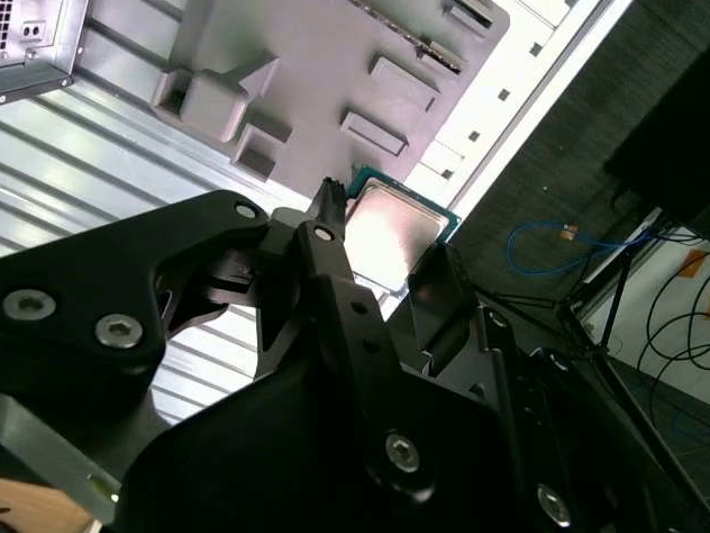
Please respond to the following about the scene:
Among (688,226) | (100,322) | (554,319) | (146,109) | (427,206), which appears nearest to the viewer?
(100,322)

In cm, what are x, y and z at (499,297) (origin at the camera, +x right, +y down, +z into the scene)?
(46.8, 10.0, 144.7)

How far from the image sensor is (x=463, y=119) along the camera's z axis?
37.8 centimetres

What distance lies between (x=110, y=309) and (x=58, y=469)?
0.075 feet

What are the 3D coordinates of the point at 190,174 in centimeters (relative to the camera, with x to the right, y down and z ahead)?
(-15.1, -8.4, 40.6)

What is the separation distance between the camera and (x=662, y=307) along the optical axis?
4.404 feet

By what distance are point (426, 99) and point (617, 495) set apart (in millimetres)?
319

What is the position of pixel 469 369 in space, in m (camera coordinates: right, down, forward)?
(0.028, 0.025, 0.109)

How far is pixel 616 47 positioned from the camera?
109.5cm

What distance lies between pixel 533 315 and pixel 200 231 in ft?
4.923

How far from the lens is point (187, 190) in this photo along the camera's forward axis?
414mm

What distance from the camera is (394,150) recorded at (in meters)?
0.376

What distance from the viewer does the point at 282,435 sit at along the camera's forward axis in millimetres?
66

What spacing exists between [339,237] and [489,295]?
1407 millimetres

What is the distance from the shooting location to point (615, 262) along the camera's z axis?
1.176 meters

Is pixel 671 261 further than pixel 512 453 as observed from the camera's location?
Yes

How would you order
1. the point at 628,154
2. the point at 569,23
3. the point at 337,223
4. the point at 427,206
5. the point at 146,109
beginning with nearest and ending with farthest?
the point at 337,223, the point at 427,206, the point at 569,23, the point at 146,109, the point at 628,154

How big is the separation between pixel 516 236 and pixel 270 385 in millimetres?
1404

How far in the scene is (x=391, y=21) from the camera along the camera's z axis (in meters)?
0.323

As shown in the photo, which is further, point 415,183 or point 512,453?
point 415,183

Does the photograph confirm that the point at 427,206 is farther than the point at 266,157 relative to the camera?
No

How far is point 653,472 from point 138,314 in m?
0.107

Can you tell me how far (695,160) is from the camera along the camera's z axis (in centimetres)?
101.3
